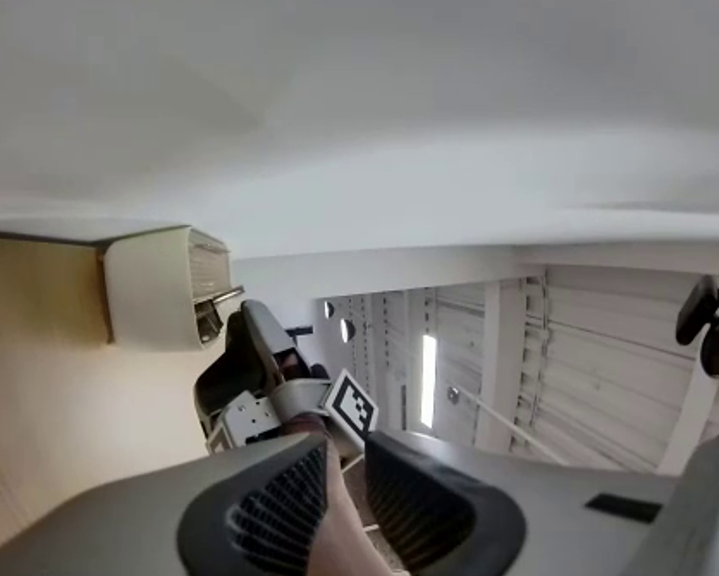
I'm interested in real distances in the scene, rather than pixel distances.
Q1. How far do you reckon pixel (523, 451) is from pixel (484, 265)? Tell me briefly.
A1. Around 6.5 feet, point to point.

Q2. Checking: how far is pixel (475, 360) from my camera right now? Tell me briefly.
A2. About 9.2 feet from the camera.

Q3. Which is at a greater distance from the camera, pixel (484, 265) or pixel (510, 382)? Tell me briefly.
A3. It's pixel (510, 382).

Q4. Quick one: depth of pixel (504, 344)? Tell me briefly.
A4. I'd say 6.8 feet.

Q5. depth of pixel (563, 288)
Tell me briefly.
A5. It's 5.6 feet away.

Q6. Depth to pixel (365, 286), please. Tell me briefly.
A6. Approximately 4.8 feet.

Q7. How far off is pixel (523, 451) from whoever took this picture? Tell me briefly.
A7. 6.8 feet.

